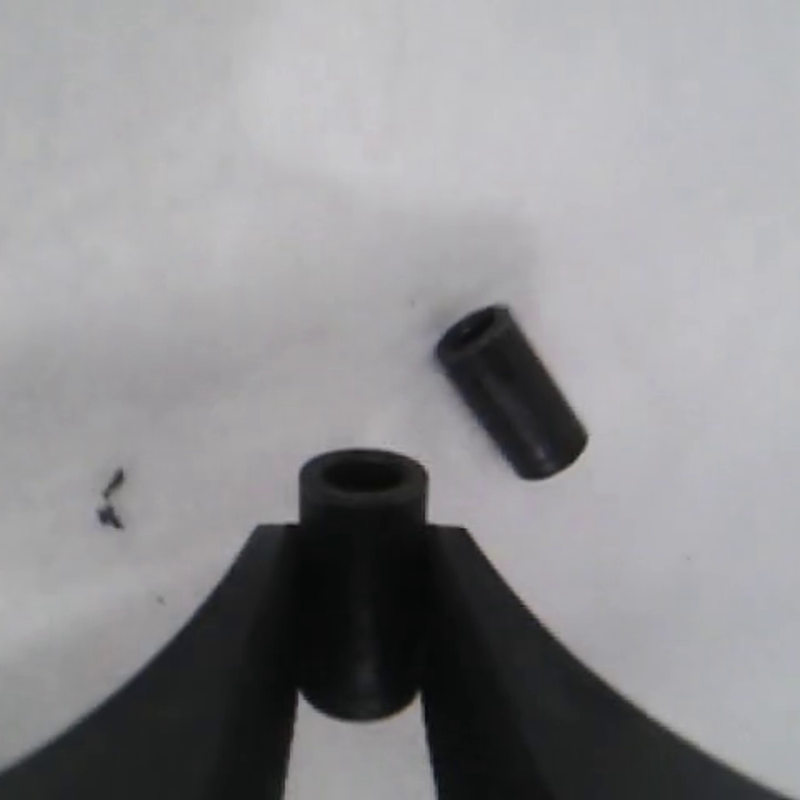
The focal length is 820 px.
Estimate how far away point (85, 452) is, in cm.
16.8
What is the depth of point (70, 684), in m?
0.170
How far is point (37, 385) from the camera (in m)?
0.163
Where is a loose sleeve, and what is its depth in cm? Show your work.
Pixel: (510, 389)
Opposite edges: (462, 318), (560, 471)
Size in the image = √((560 − 462)² + (471 − 318)²) = 182 px
Real size ≈ 4.4 cm
Depth = focal length × real size ÷ size in the image = 820 × 4.4 ÷ 182 = 19.8 cm
